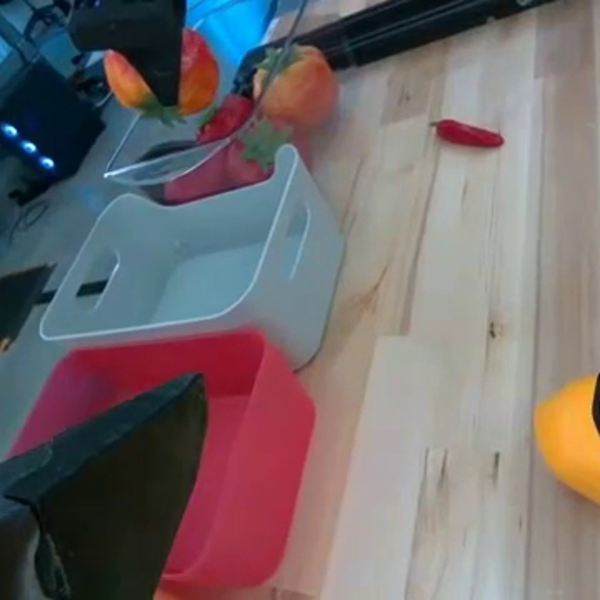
Along the approach direction, how far is the white bin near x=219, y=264 past the fingertips? Answer in centimetres.
Answer:
34.3
How far should you strafe to line up with the white bin? Answer in centimetres. Count right as positive.
Answer:
-12.3
